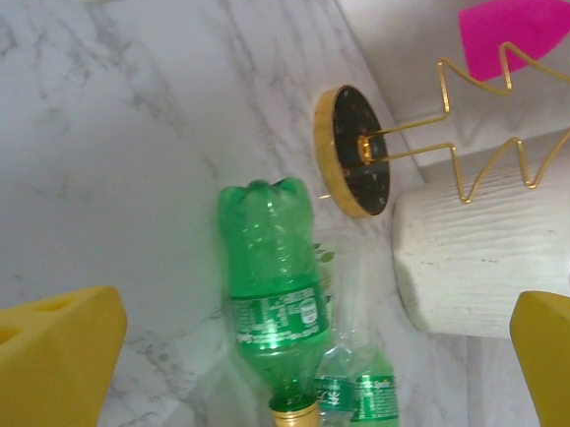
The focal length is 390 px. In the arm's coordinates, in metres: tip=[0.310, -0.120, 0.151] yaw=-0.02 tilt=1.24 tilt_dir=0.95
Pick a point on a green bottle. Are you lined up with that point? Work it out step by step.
Green bottle: at (266, 219)
Where the gripper would land if lowered straight down: (38, 317)
Error right in the picture: about 0.094 m
Error up in the picture: about 0.063 m
Picture right, in the arm's axes = (cos(yaw), sin(yaw)) = (cos(-0.02), sin(-0.02)) = (1.000, -0.020)
Picture up, in the arm's axes = (-sin(yaw), cos(yaw)) = (0.020, 1.000)
Move = error right * picture right + error up * picture up = 0.094 * (1.000, -0.020) + 0.063 * (0.020, 1.000) = (0.095, 0.061) m
Target = tip + move = (0.310, -0.120) + (0.095, 0.061) = (0.405, -0.059) m
Distance to move = sqrt(0.095^2 + 0.061^2) = 0.113 m
Lined up (within 0.02 m)? 0.113 >= 0.02, so no
